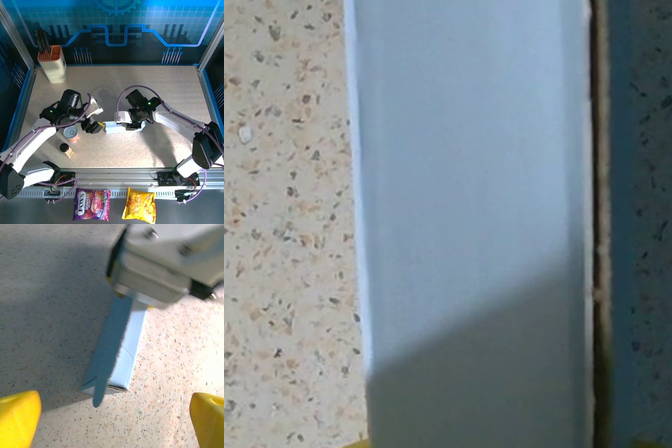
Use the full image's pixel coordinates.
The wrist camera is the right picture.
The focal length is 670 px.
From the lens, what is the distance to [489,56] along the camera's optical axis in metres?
0.07

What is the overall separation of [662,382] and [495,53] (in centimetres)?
16.9

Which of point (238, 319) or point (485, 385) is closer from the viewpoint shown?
point (485, 385)

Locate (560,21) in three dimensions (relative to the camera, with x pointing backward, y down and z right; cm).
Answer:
(-6.7, -2.0, 1.1)

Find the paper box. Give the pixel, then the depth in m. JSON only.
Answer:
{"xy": [464, 151], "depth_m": 0.069}

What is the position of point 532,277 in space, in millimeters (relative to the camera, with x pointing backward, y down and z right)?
(-68, 5, 9)

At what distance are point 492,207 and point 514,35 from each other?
0.02 m

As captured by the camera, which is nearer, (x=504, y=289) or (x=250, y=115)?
(x=504, y=289)

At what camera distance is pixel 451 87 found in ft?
0.23

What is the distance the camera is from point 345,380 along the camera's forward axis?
7.88 inches

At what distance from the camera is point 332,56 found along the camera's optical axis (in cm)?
19.5

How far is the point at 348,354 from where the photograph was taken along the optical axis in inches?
7.87

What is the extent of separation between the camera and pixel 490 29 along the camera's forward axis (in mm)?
68

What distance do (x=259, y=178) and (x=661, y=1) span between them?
13.3 cm

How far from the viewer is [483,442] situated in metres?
0.07

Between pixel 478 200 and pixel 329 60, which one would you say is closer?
pixel 478 200

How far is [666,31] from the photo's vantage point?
20.3cm
